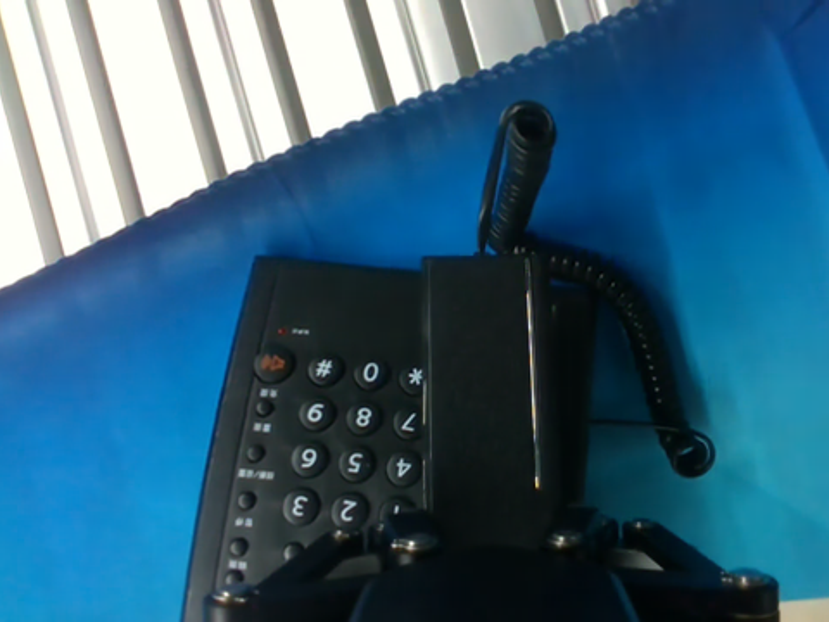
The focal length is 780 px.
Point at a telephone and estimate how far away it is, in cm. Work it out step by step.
Pixel: (403, 408)
Endpoints: (206, 473), (628, 279)
Size in the image = √((628 − 206)² + (473 − 279)²) = 464 px
Actual size ≈ 18.2 cm
Distance from the camera = focal length × actual size / size in the image = 780 × 18.2 / 464 = 30.6 cm
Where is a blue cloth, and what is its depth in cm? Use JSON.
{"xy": [802, 171], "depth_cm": 33.0}
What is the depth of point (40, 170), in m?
0.341
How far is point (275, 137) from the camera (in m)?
0.338
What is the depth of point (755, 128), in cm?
33.1
